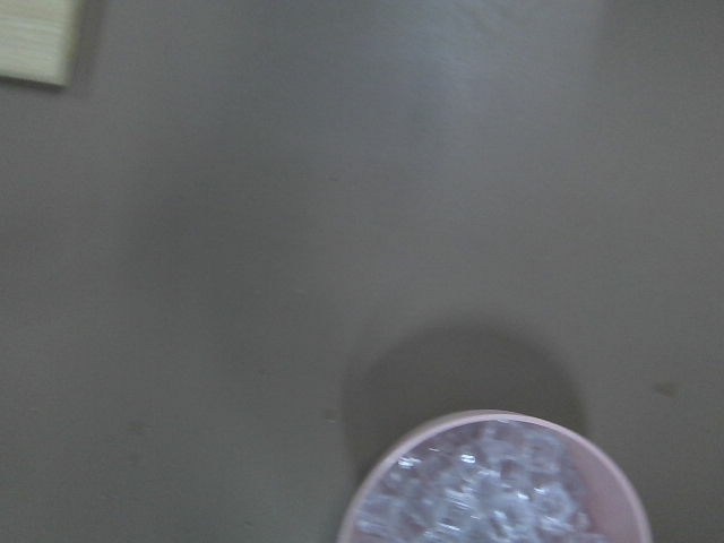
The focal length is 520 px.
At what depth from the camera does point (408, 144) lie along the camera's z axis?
0.424 metres

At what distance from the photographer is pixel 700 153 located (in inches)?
16.78

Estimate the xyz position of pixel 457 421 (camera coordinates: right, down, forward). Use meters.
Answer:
(0.059, 0.096, 0.330)

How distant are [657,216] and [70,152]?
1.573ft

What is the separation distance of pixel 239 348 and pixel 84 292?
5.24 inches

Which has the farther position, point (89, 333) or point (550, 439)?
point (89, 333)

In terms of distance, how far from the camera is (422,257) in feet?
1.394

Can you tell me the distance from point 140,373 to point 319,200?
0.202 metres

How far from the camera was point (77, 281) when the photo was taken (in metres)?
0.423

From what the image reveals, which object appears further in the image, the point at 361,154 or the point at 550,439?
the point at 361,154

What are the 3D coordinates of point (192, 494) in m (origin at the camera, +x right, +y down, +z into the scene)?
(-0.139, 0.184, 0.427)

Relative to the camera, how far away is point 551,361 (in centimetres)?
42.7

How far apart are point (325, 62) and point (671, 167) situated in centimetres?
29.4

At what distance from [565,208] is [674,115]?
0.118 metres

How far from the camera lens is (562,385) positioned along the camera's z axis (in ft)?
1.404

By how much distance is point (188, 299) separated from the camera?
0.424m

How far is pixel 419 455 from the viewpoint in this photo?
372 millimetres

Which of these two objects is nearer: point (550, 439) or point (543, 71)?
point (550, 439)

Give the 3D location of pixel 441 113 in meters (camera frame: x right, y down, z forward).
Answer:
(0.063, -0.126, 0.424)

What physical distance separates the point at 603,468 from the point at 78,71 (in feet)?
1.609

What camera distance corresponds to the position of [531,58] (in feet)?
1.390
